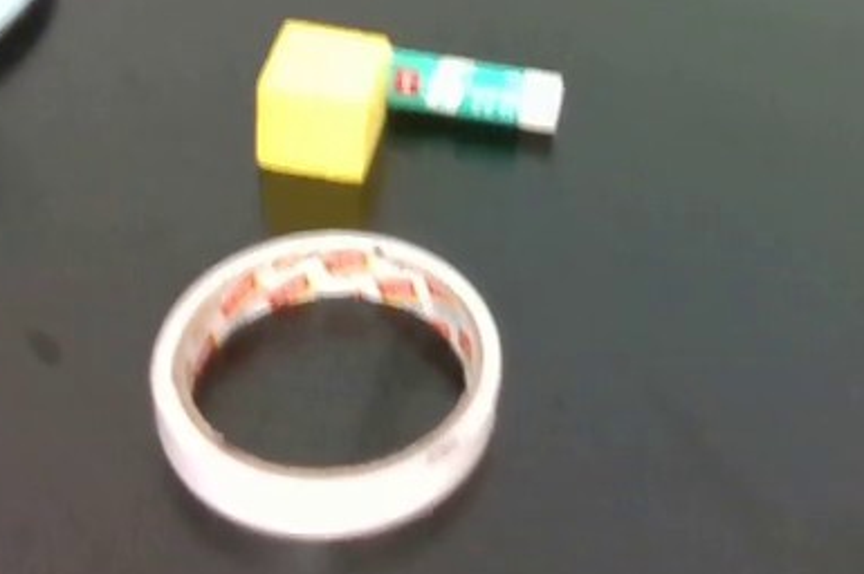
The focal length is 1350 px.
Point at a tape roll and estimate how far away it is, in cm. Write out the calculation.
Location: (281, 501)
Opposite edges: (151, 385), (499, 385)
Apparent span = 499 − 151 = 348 px
Real span ≈ 9.0 cm
Distance from the camera = focal length × real span / apparent span = 1350 × 9.0 / 348 = 34.9 cm
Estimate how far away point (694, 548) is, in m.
0.365
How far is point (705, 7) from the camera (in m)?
0.563
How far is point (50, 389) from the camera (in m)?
0.371
